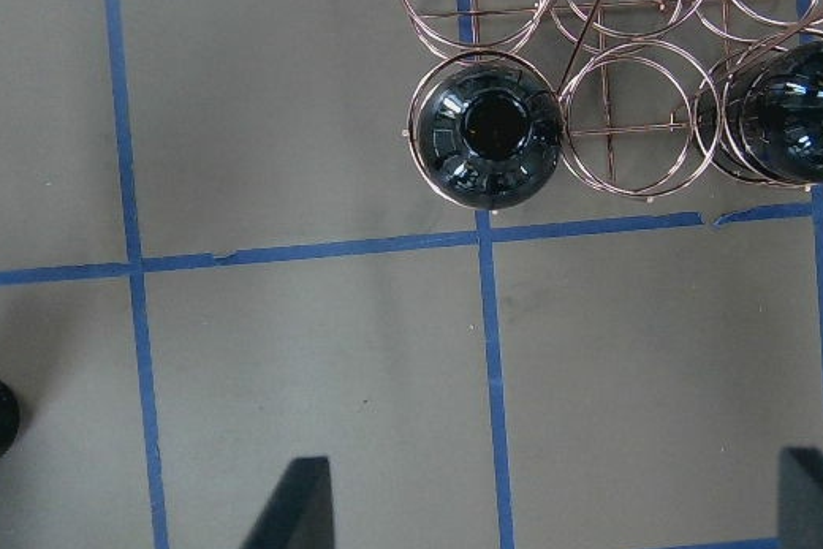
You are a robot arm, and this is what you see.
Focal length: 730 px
<question>Quick one: fingertip distance to the bottle at 820,111? In metres, please. Reply in plain English.</question>
<answer>0.248 m from the fingertips.</answer>
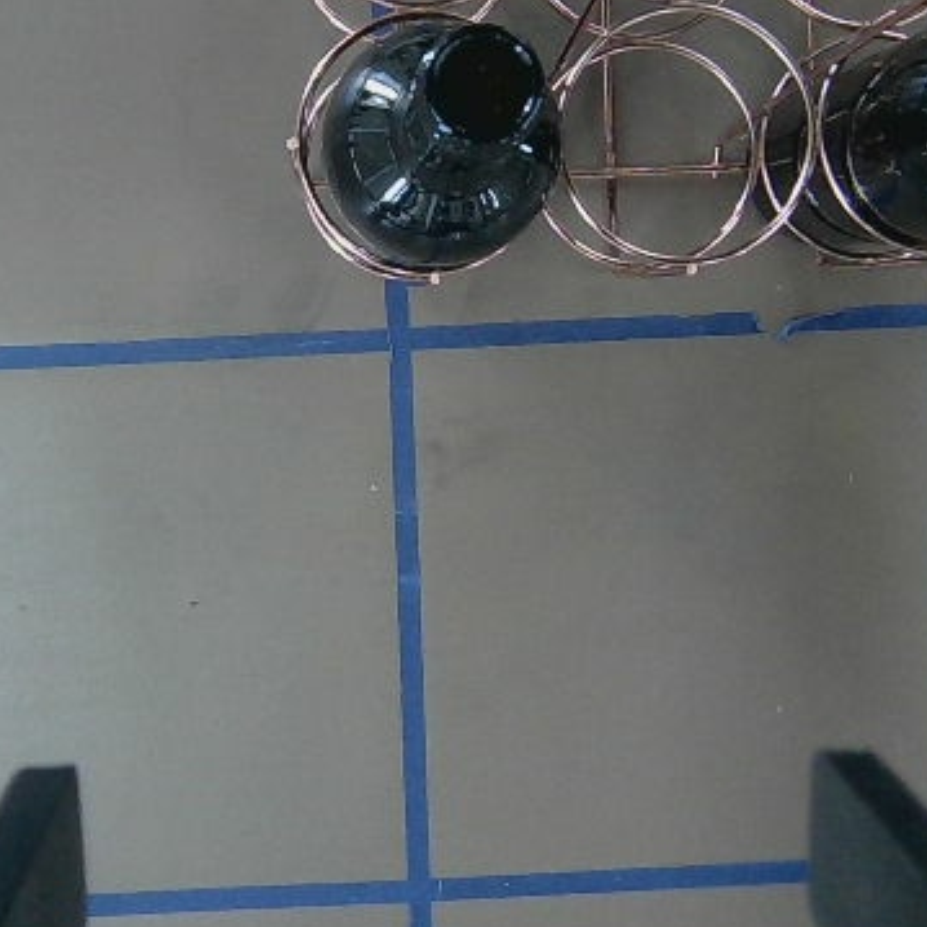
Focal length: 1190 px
<question>Quick one: fingertip distance to the bottle at 442,125? In metres, please. Reply in plain English.</question>
<answer>0.143 m from the fingertips.</answer>
